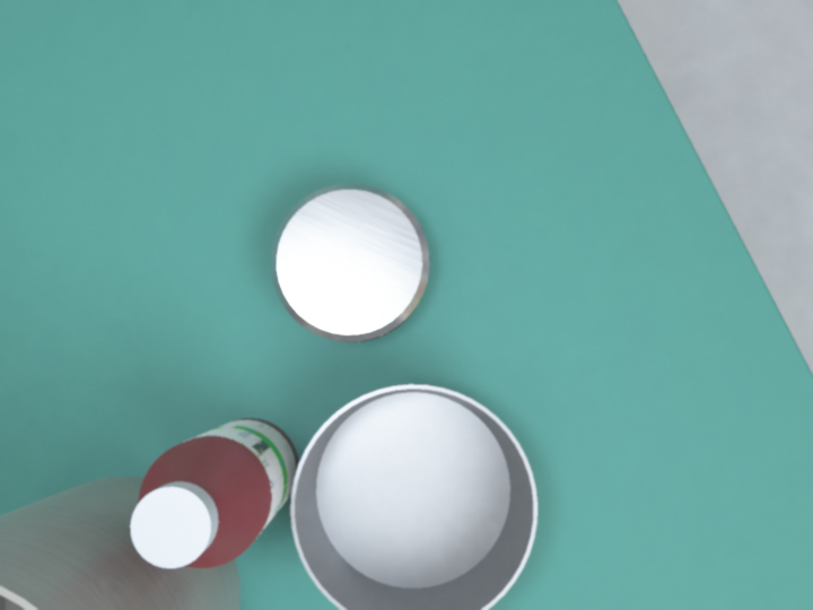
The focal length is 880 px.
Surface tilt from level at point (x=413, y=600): 82°
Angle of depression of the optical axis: 87°
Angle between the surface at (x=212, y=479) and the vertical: 24°
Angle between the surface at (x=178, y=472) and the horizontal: 66°
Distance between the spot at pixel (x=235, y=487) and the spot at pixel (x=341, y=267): 0.145 meters
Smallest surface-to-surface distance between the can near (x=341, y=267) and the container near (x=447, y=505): 0.027 meters
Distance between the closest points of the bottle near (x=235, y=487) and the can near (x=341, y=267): 0.057 meters
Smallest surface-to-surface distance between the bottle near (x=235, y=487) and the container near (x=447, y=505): 0.004 meters
